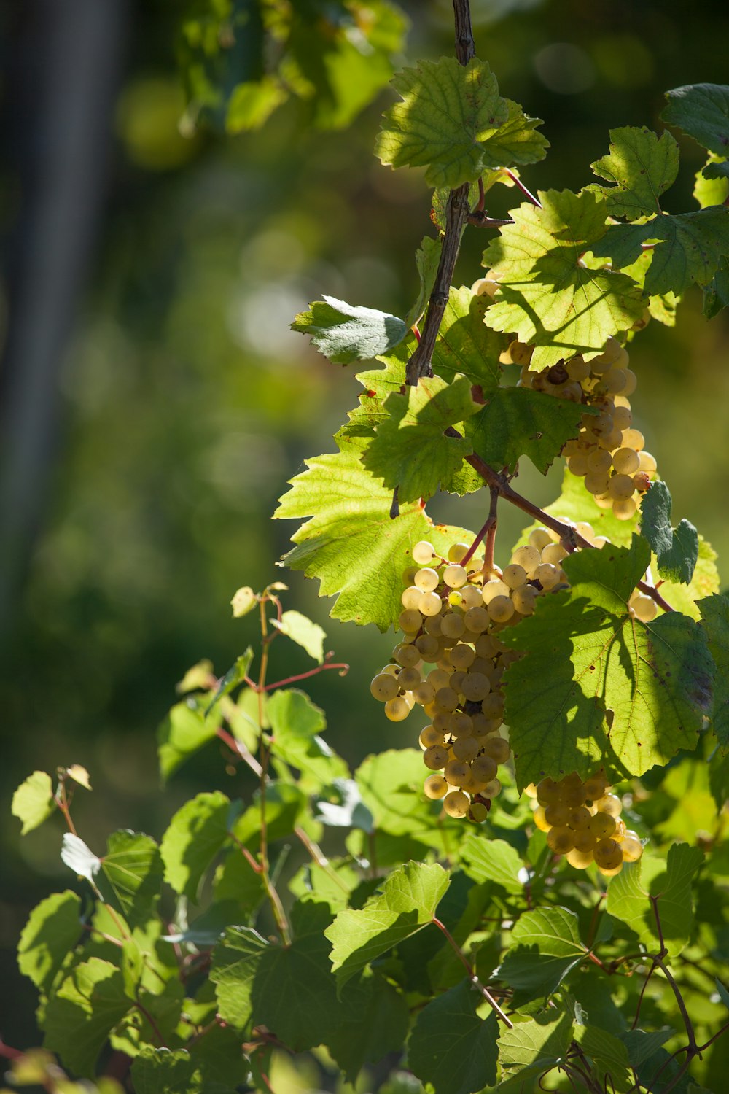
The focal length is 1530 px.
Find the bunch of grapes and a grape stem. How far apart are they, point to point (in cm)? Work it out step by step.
Bunch of grapes: pixel (602, 430), depth ≈ 86.7 cm
Grape stem: pixel (472, 974), depth ≈ 87.4 cm
Offset in the image plane ≈ 31.8 cm
Depth offset = 87.4 − 86.7 = 0.7 cm
Distance = √(offset in the image plane² + depth offset²) = √(31.8² + 0.7²) = 31.8 cm
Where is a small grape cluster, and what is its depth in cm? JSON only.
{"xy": [462, 661], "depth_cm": 83.4}
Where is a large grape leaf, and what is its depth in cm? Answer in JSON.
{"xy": [603, 675], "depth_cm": 81.3}
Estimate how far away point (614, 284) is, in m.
0.843
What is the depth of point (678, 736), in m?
0.803
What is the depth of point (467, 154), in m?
0.805
